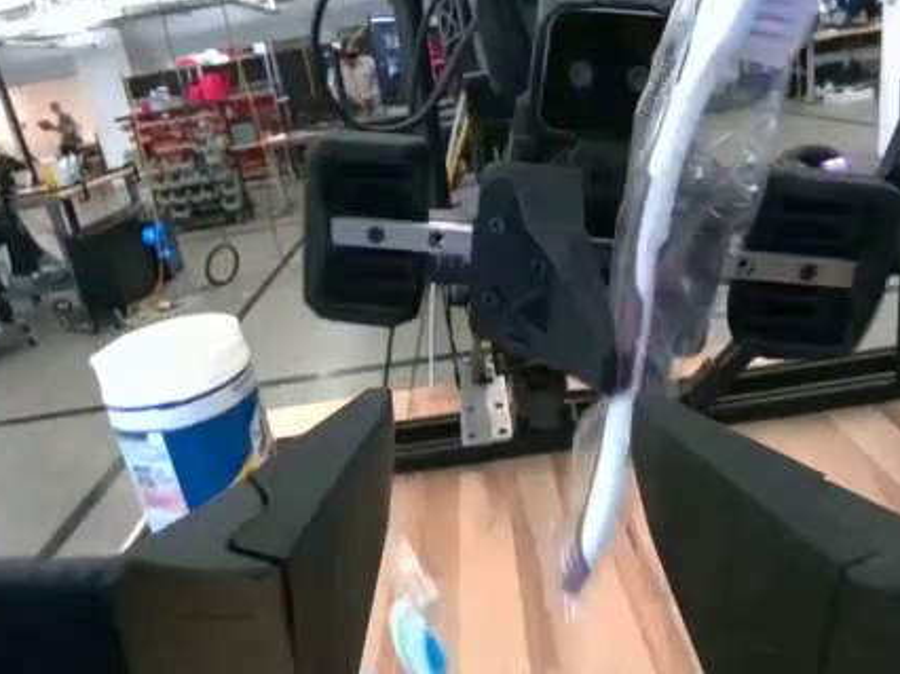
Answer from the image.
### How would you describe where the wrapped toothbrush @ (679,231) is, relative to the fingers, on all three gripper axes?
0.033 m right, 0.023 m up, 0.030 m forward

